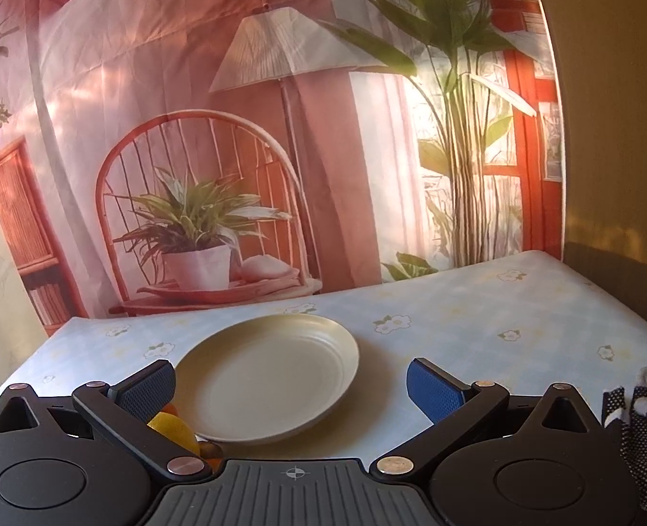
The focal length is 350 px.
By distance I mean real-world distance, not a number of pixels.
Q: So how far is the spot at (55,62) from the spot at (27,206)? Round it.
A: About 32 cm.
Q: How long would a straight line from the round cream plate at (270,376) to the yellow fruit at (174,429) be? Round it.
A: About 15 cm.
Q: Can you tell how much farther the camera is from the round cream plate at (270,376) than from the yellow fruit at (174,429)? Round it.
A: About 14 cm.
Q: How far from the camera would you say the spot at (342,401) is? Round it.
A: About 29 cm.
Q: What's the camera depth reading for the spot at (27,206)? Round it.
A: About 58 cm.
